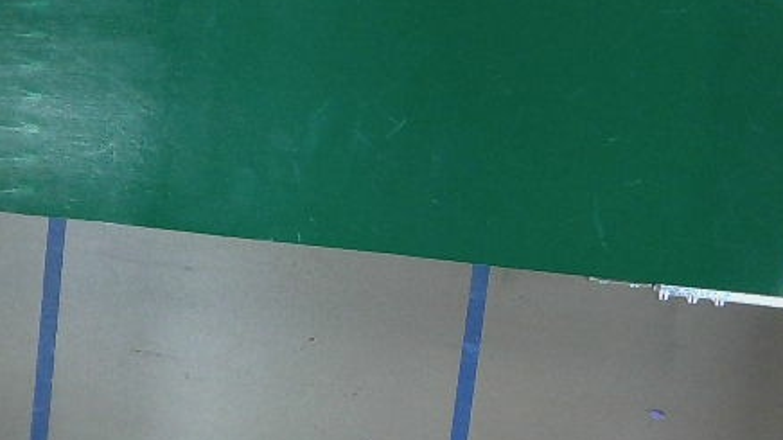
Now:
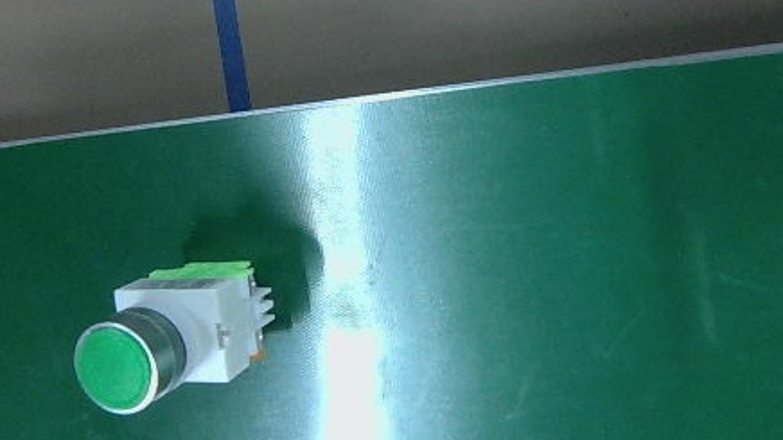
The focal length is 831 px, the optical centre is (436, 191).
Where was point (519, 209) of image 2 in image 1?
[281, 16]
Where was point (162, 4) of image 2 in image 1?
out of view
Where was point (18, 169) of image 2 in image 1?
out of view
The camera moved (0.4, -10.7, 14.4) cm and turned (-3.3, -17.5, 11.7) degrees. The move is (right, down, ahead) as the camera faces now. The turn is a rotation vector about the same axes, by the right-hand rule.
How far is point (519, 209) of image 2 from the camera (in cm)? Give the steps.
Match in image 1: (281, 16)
Lens distortion: small
Corrected for the turn = (281, 16) rotated by (3.3, 17.5, -11.7) degrees = (498, -22)
Shift in y = -22 - 209 = -231 px
Pixels from centre = -22 - 191 = -213 px
Depth = (focal length * move down - pixels from centre * move ahead) / shift = (831 * (-10.7) - (-213) * 14.4) / (-231) = (-8891.7 - (-3067.2)) / (-231) = -5824.5 / (-231) = 25.2 cm
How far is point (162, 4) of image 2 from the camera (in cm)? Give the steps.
Match in image 1: out of view, so can't triangulate
Estimated depth: about 34.3 cm
